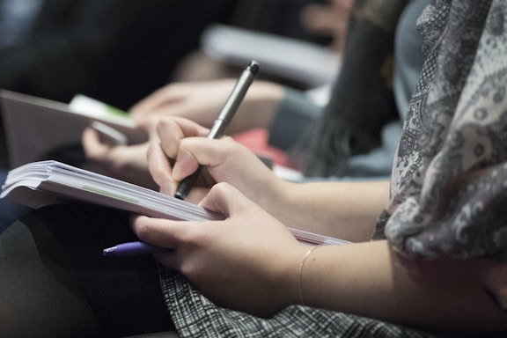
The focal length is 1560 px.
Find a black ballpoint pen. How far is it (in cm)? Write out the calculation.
Location: (222, 121)
Opposite edges: (179, 198), (254, 61)
Apparent size = √((254 − 179)² + (198 − 61)²) = 156 px
Actual size ≈ 13.2 cm
Depth = focal length × actual size ÷ apparent size = 1560 × 13.2 ÷ 156 = 132.0 cm
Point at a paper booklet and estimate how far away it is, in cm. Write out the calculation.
Location: (107, 193)
Opposite edges: (7, 177), (347, 241)
Apparent size = √((347 − 7)² + (241 − 177)²) = 346 px
Actual size ≈ 25.5 cm
Depth = focal length × actual size ÷ apparent size = 1560 × 25.5 ÷ 346 = 115.0 cm
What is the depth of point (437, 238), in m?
1.025
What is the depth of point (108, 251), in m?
1.167
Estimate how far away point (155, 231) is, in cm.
112.8
